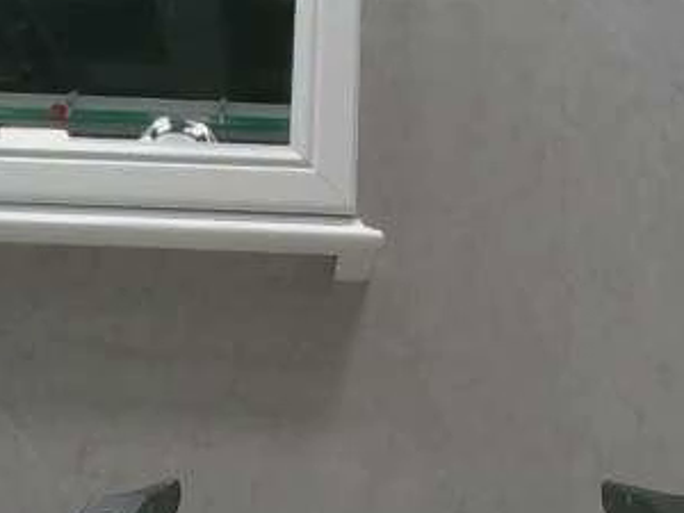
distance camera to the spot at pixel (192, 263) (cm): 74
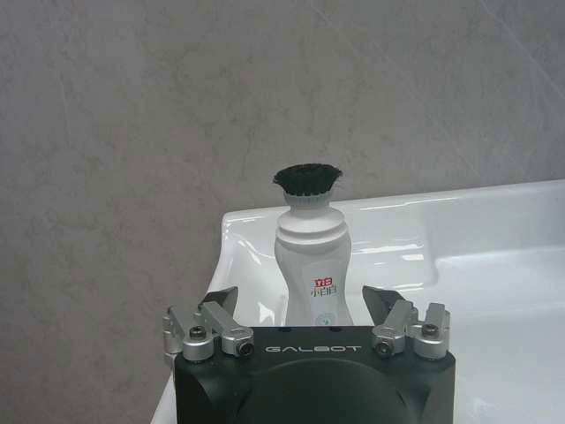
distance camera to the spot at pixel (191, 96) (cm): 35
